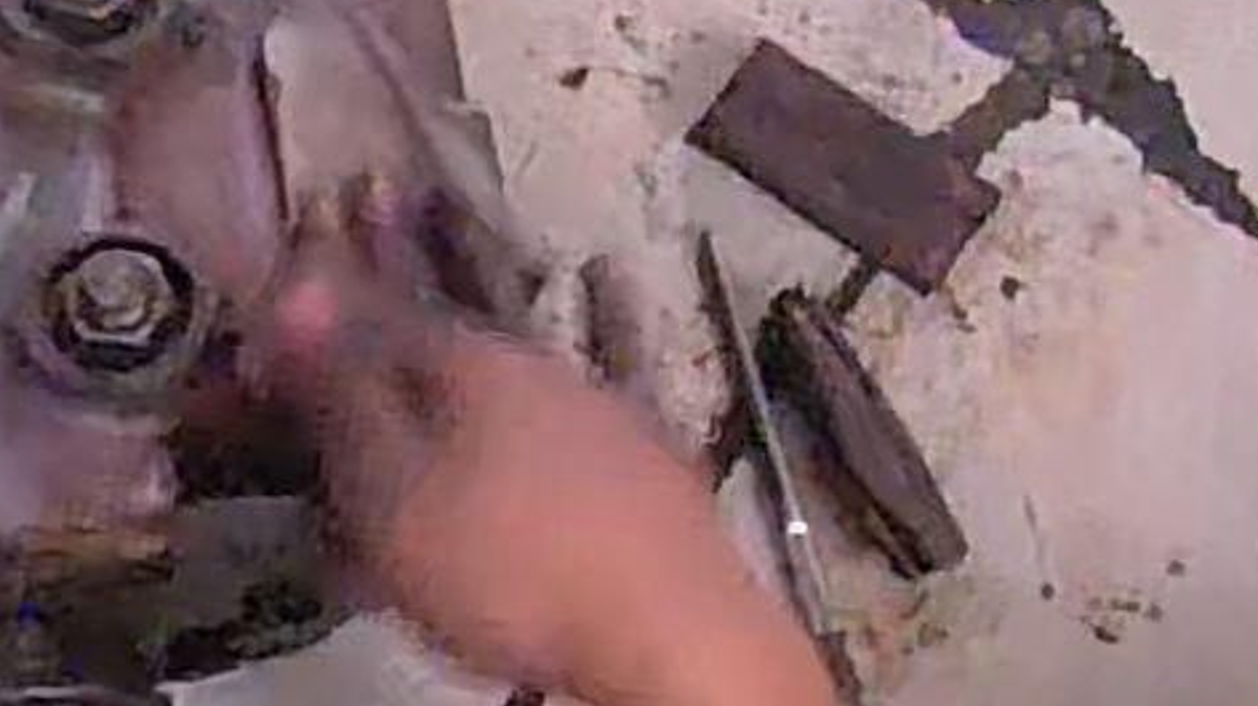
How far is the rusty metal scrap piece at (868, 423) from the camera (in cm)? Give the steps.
Edges: (776, 295), (937, 576)
Physical size ≈ 11.0 cm
Size in the image = sqrt((937 - 776)^2 + (576 - 295)^2) = 324 px
Focal length ≈ 1730 px
Depth = focal length * physical size / size in the image = 1730 * 11.0 / 324 = 58.7 cm
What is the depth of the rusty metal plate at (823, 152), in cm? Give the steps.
Edges: (726, 79), (968, 244)
Physical size ≈ 10.2 cm
Size in the image = sqrt((968 - 726)^2 + (244 - 79)^2) = 293 px
Depth = focal length * physical size / size in the image = 1730 * 10.2 / 293 = 60.2 cm
